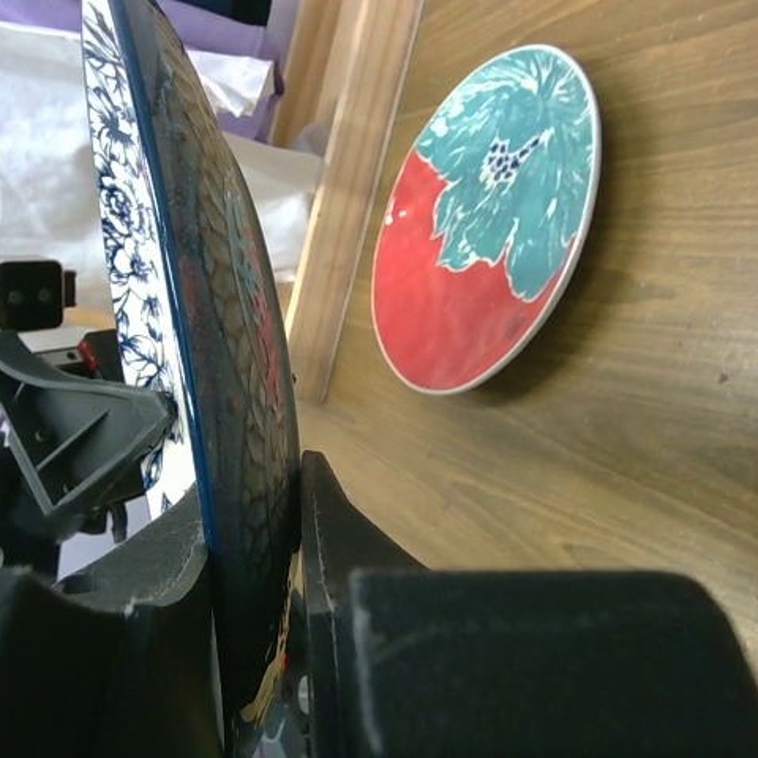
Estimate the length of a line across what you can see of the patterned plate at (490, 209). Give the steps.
Real span ~ 20.7 cm
Edges: (426, 392), (548, 47)
Apparent span = sqrt((548 - 426)**2 + (392 - 47)**2) = 366 px
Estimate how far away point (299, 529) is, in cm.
12.5
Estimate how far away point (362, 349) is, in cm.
54.9
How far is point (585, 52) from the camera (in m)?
0.351
